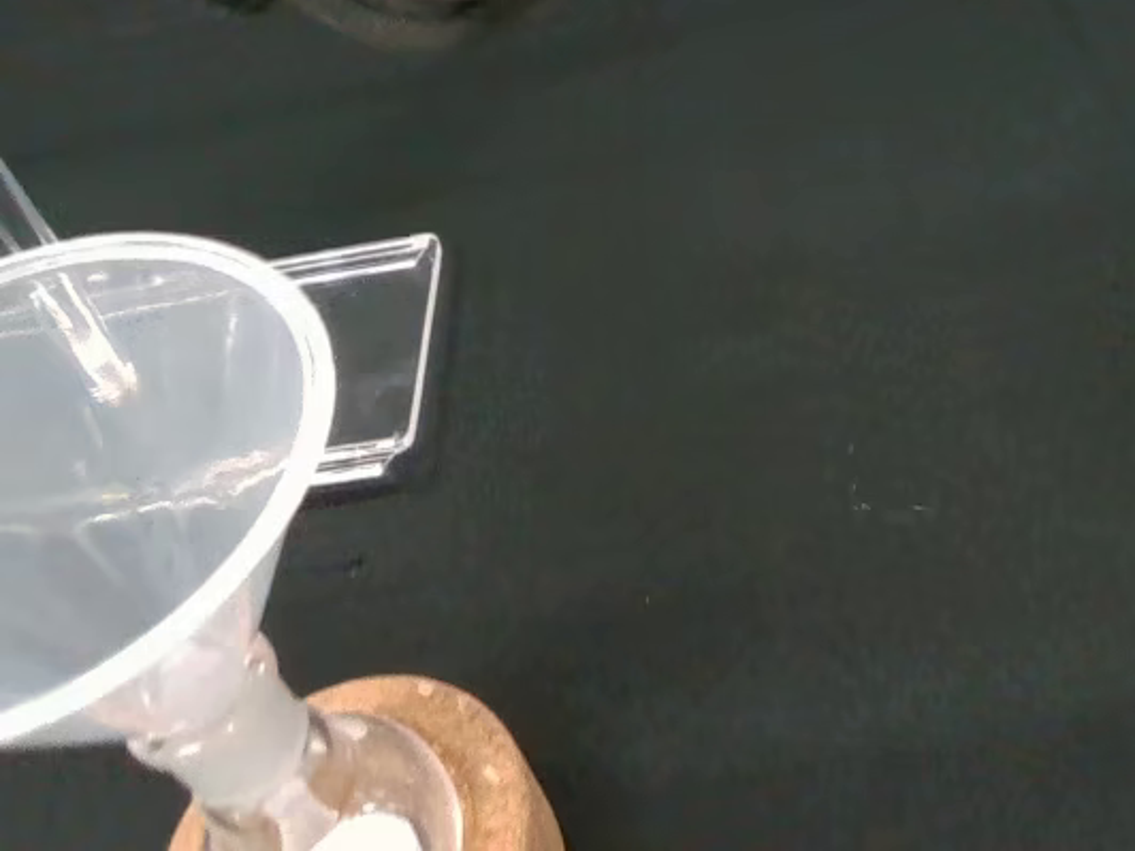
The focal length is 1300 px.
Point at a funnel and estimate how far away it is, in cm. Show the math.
Position in the image: (154, 487)
Opposite edges: (167, 237), (167, 736)
Size in the image = 736 - 237 = 499 px
Physical size ≈ 7.9 cm
Distance from the camera = focal length · physical size / size in the image = 1300 · 7.9 / 499 = 20.6 cm
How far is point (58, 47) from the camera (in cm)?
61.4
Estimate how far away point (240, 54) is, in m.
0.575
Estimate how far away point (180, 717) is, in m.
0.206
